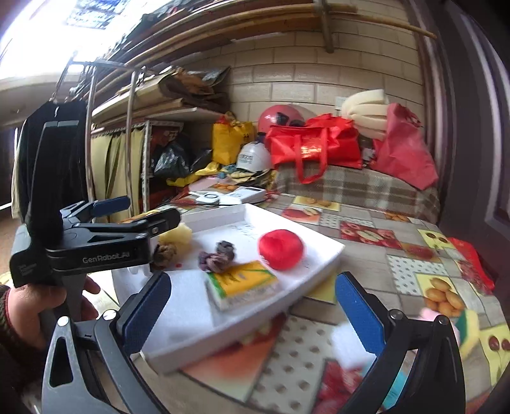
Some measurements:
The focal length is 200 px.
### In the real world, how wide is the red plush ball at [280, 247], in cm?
It's about 6.2 centimeters across.

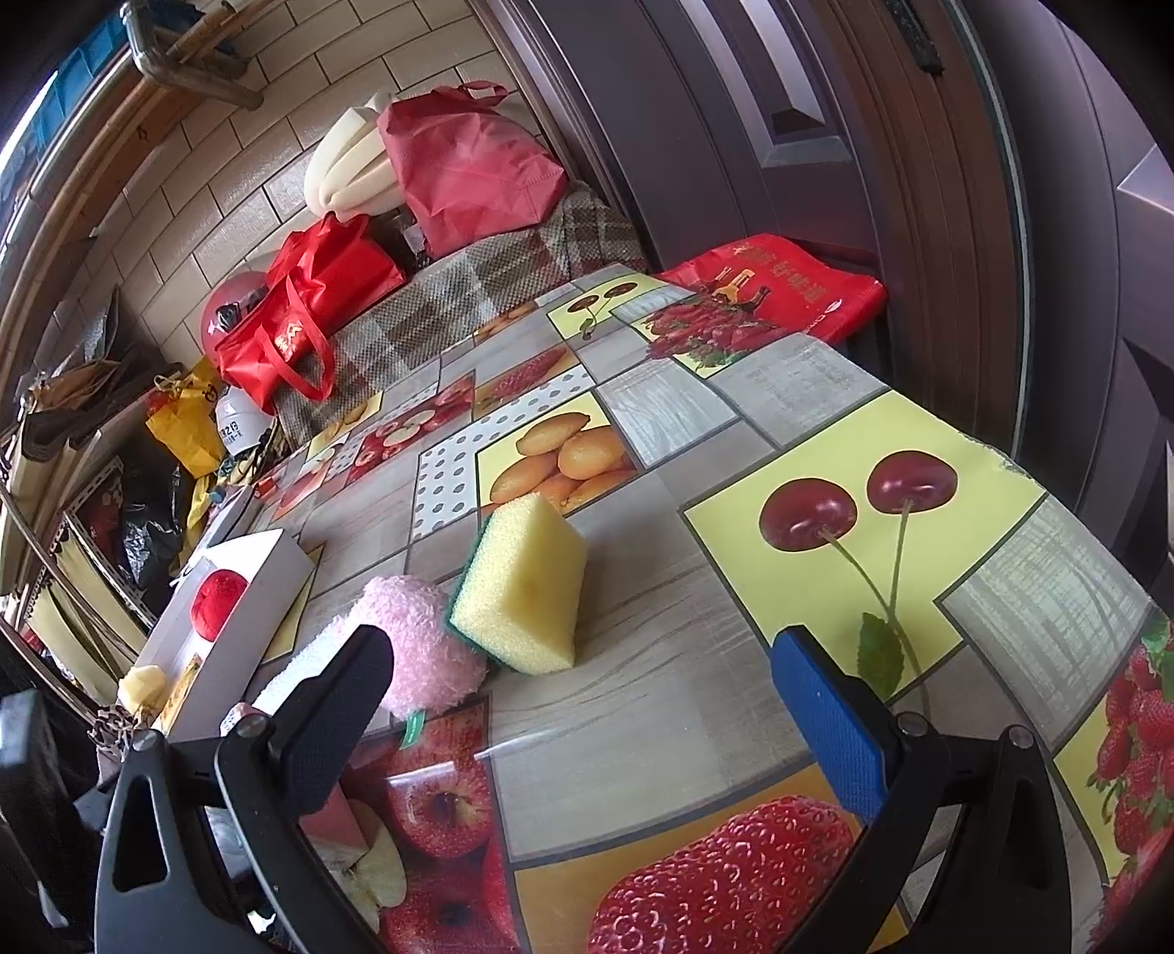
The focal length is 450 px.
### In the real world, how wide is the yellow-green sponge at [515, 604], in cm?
It's about 4.3 centimeters across.

